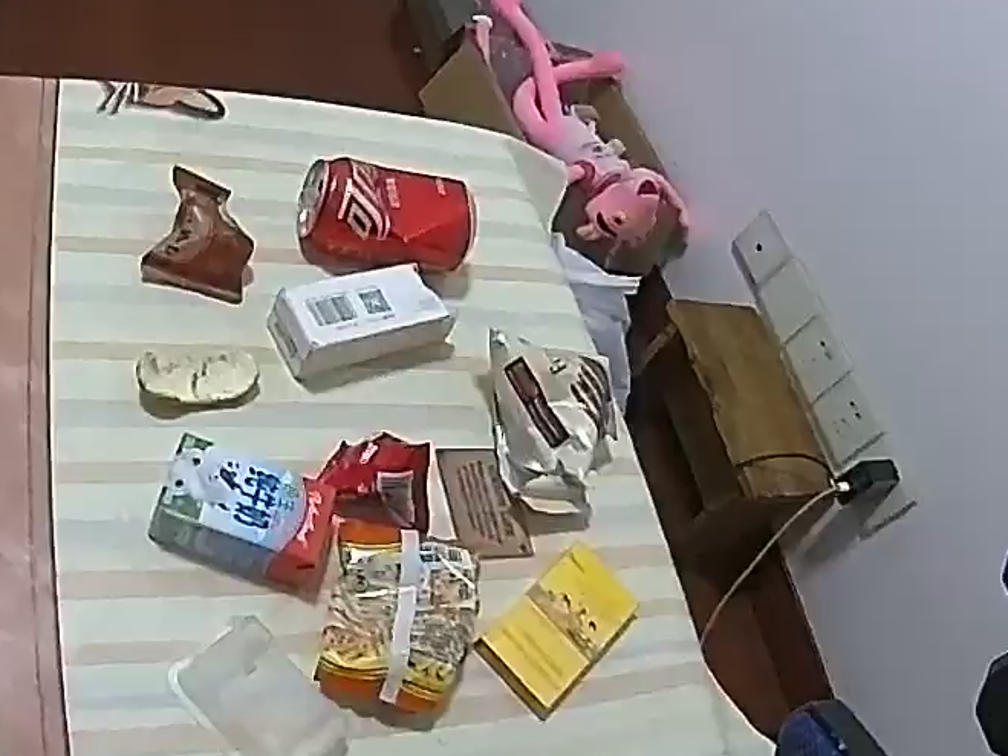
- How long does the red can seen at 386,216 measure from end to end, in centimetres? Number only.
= 11.8
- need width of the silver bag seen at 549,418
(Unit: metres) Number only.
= 0.075
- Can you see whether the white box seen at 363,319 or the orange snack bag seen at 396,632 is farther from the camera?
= white box
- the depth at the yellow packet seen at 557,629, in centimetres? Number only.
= 52.3
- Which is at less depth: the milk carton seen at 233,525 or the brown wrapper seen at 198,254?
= milk carton
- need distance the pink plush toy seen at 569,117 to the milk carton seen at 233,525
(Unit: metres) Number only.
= 1.044
